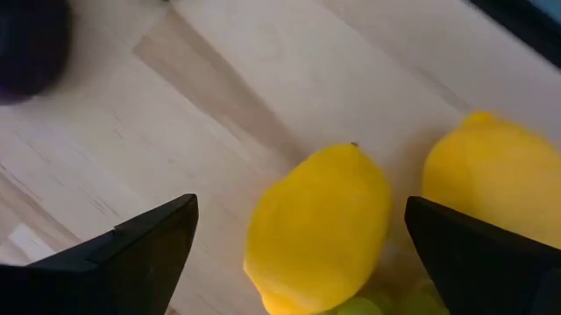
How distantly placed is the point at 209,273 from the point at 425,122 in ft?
0.43

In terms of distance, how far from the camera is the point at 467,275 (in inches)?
3.05

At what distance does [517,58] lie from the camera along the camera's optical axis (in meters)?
0.15

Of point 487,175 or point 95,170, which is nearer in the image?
point 487,175

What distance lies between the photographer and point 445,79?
0.15 meters

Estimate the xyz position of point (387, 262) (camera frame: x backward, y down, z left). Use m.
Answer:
(-0.136, 0.050, -0.051)

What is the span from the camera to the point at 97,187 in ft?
0.44

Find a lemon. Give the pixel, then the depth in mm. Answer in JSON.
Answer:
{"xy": [317, 229], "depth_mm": 96}

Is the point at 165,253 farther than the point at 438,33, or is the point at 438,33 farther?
the point at 438,33

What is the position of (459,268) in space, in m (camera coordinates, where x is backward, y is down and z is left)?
(-0.080, 0.031, -0.051)

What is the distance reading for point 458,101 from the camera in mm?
145

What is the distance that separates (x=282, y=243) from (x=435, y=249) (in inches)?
1.94

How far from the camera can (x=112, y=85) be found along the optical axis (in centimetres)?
14.0

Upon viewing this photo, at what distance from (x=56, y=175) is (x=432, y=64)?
19.6cm

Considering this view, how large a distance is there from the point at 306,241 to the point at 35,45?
14.3 centimetres

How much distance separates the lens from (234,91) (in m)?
0.14

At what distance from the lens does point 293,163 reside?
0.14 m

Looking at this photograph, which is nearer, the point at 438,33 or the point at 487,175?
the point at 487,175
